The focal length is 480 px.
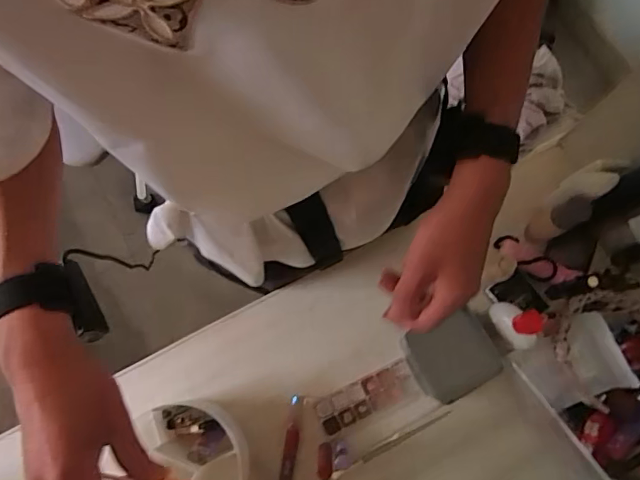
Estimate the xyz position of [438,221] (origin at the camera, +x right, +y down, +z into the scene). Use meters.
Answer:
(0.097, -0.015, 0.388)

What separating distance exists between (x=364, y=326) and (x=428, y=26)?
15.75 inches

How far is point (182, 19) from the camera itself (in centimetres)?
21.6

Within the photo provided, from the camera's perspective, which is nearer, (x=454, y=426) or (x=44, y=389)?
(x=44, y=389)

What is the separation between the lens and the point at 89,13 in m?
0.214

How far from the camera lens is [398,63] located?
0.306 m

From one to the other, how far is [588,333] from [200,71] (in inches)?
21.32

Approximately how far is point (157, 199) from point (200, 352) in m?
0.916

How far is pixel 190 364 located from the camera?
0.583 metres

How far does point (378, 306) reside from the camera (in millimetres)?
620

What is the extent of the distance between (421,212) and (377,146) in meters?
0.297

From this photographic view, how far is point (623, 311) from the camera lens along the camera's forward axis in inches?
23.22

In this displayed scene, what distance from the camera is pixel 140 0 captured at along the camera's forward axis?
0.207 m

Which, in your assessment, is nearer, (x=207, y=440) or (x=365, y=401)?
(x=207, y=440)

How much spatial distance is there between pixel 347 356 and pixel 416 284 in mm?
230

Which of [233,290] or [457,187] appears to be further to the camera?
[233,290]

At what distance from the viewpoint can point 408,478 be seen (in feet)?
2.043

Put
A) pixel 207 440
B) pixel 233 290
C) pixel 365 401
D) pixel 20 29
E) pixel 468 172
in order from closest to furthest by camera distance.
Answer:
pixel 20 29, pixel 468 172, pixel 207 440, pixel 365 401, pixel 233 290

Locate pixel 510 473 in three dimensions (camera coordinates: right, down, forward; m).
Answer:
(0.239, 0.292, 0.597)

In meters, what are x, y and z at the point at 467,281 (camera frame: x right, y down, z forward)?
(0.122, 0.034, 0.393)

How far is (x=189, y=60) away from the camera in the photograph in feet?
0.795

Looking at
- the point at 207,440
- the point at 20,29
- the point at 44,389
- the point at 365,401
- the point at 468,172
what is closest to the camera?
the point at 20,29

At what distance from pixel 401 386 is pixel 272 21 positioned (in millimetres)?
483
